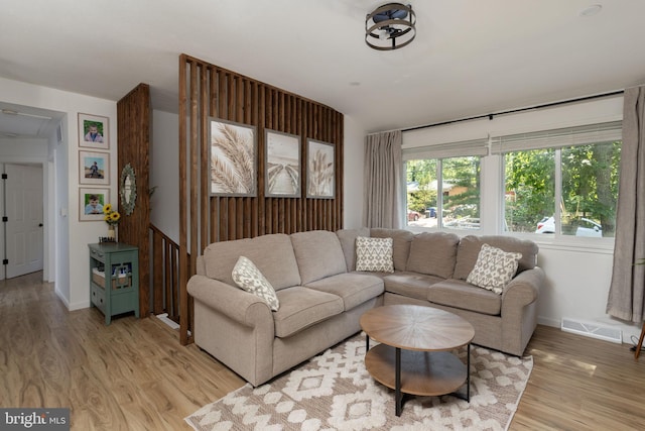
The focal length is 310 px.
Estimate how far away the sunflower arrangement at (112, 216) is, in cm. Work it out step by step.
Edges: (110, 203), (110, 225)
Physical size ≈ 26.9 cm
Size in the image = 225 − 203 = 22 px
Distance = focal length × physical size ÷ size in the image = 310 × 26.9 ÷ 22 = 379.0 cm
